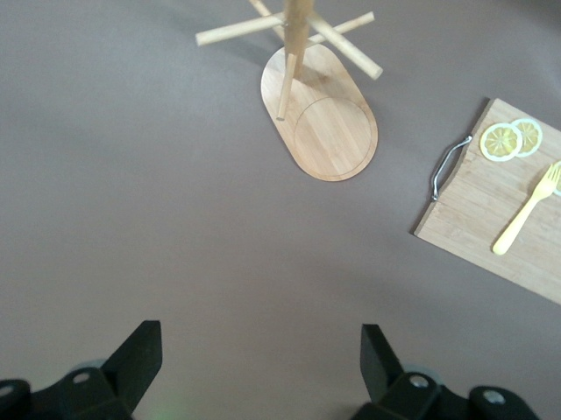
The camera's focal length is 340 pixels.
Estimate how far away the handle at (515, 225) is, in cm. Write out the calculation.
True size ≈ 10.3 cm
Endpoints: (496, 254), (533, 199)
Apparent size = √((533 − 496)² + (254 − 199)²) = 66 px
Depth = focal length × true size ÷ apparent size = 340 × 10.3 ÷ 66 = 53.1 cm
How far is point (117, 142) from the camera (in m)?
0.544
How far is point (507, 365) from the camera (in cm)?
61.4
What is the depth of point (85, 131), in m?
0.541
